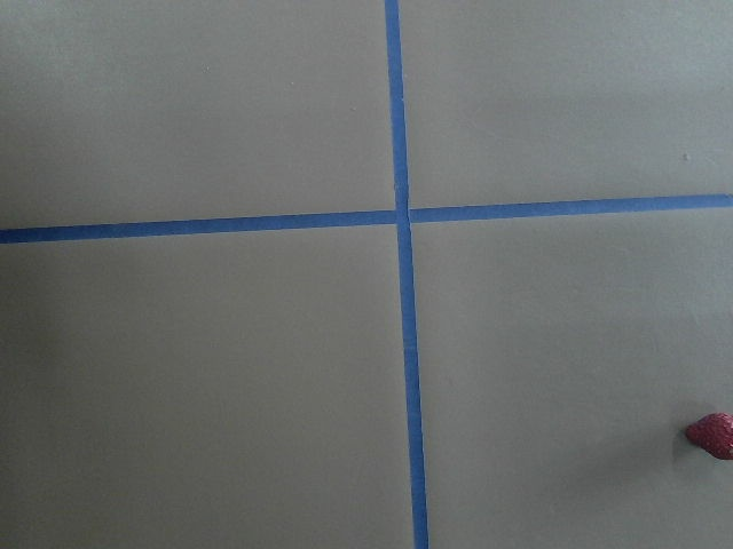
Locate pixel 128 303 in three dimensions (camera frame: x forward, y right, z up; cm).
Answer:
(37.2, -16.6, -1.8)

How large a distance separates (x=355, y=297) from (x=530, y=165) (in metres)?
0.157

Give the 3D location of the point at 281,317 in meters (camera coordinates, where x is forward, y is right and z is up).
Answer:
(0.374, -0.060, -0.028)

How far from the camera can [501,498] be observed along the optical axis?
372mm

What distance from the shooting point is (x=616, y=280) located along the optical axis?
37.9 centimetres

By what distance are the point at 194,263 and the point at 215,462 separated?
13.9 cm

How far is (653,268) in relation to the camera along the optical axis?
37.9 cm

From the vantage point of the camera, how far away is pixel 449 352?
1.231 feet

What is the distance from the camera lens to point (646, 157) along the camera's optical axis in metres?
0.382

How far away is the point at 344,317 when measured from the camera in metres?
0.375

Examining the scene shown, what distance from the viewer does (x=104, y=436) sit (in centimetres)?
36.9

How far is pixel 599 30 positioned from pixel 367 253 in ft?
0.768

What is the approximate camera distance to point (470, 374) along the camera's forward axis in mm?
375

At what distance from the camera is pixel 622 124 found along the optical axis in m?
0.383

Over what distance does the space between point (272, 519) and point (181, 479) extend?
6.9 centimetres

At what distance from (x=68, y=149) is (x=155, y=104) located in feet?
0.225

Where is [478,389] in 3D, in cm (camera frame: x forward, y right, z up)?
(37.5, 7.8, -7.9)

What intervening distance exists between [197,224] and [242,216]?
0.032m
